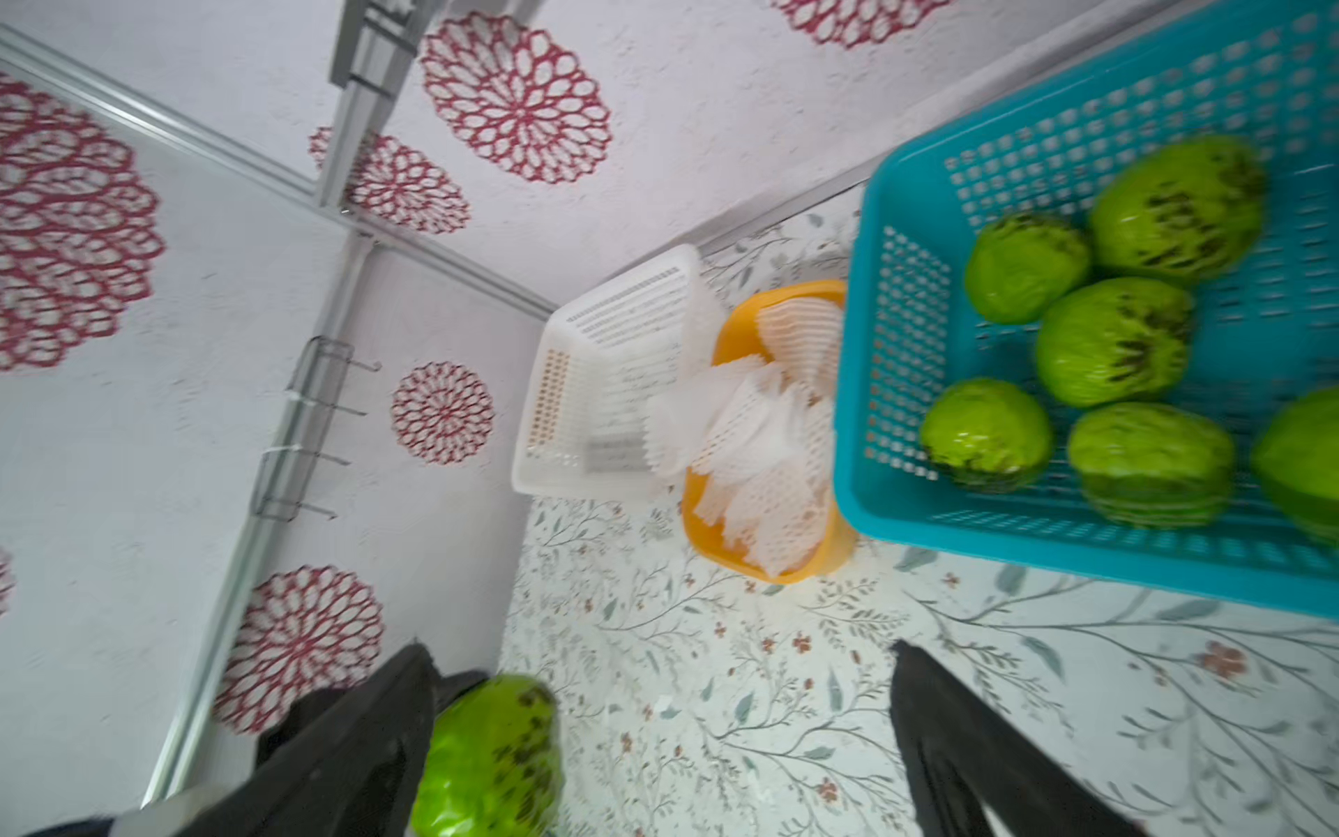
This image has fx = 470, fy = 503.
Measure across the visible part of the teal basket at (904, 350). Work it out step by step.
Real size: about 26.4 cm
Edge pixels: (1086, 63), (1086, 575)
Size in the image = 575 - 63 = 512 px
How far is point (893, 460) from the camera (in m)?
0.33
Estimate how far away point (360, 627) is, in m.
0.73
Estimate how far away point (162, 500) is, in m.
0.59
